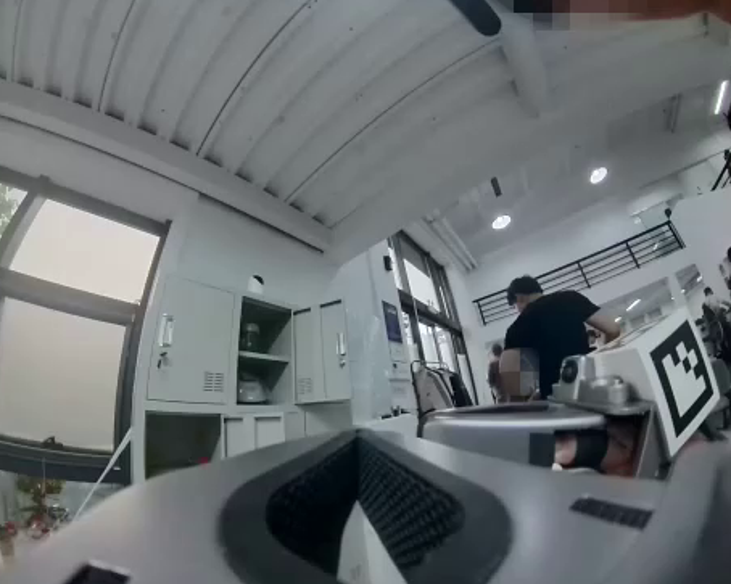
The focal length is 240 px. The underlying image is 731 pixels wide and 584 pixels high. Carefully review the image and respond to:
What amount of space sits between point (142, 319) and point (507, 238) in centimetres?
706.5

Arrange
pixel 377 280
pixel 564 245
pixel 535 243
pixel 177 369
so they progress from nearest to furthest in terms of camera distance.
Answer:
pixel 177 369 < pixel 377 280 < pixel 564 245 < pixel 535 243

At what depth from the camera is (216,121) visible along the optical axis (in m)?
1.147

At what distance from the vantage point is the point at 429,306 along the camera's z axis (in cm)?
438.2

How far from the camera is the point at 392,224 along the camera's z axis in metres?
1.840

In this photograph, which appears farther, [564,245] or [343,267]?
[564,245]

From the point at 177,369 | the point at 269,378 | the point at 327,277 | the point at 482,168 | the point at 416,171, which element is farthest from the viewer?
the point at 327,277

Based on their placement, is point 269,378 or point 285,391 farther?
point 269,378

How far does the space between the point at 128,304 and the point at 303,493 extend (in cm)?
159.1

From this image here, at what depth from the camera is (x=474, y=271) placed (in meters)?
6.735

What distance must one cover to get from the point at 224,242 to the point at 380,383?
4.423ft

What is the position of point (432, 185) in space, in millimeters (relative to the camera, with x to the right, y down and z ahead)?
(470, -747, 1625)

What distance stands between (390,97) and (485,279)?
6158 mm

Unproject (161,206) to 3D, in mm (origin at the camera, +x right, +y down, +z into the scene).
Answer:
(-1308, -582, 1251)

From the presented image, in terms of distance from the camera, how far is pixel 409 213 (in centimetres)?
174.4

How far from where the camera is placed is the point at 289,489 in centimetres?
5.6

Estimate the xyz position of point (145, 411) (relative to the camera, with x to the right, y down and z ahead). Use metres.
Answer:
(-0.616, 0.327, 0.483)

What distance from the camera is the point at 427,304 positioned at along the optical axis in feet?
15.167

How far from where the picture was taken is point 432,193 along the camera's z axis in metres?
1.631

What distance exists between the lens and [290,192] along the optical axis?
1.759 m

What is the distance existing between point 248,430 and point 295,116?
1.631 m

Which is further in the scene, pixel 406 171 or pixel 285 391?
pixel 406 171

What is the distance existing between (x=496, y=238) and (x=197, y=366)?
6.678 meters
